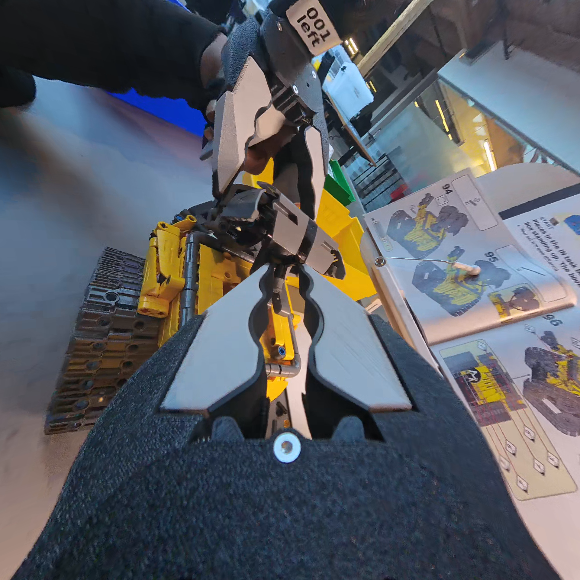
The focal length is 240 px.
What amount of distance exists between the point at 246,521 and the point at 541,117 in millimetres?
5101

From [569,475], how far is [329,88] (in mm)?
4392

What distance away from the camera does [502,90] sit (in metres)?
3.618

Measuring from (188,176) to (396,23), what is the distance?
19.092 feet

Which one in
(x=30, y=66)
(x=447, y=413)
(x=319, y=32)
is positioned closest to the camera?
(x=447, y=413)

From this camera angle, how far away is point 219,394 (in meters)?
0.066

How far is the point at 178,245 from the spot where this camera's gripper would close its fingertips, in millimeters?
75

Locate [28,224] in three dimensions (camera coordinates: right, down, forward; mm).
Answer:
(-212, -53, 198)

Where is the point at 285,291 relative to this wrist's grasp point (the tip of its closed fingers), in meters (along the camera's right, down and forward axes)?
(-0.003, 0.015, 0.010)

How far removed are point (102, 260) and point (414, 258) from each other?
0.292 m

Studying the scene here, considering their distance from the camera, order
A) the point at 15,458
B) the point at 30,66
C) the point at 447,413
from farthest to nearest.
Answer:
the point at 30,66 → the point at 15,458 → the point at 447,413

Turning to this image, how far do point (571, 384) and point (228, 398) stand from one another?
0.880 ft

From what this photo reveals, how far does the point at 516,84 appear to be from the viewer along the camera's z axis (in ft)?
11.541

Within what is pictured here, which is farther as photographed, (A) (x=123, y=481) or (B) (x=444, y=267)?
(B) (x=444, y=267)

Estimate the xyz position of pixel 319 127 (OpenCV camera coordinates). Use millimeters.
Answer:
(26, -148, 221)

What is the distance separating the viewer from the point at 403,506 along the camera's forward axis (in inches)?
1.71

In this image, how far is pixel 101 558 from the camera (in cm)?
3.8

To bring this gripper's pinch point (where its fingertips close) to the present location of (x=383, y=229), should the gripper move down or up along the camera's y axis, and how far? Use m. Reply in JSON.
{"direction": "up", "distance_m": 0.063}

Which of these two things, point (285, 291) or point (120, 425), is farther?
point (285, 291)

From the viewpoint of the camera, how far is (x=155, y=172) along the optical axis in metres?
0.329

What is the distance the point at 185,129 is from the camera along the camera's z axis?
43.3cm

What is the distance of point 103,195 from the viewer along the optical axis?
25.7 centimetres

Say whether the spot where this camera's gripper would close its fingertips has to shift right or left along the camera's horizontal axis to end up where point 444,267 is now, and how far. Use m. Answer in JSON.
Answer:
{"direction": "right", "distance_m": 0.167}

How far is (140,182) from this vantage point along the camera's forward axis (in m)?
0.303

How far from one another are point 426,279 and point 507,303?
2.72 inches

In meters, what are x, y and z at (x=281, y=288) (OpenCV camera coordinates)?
(-0.006, -0.001, 0.154)

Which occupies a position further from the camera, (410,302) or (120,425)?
(410,302)
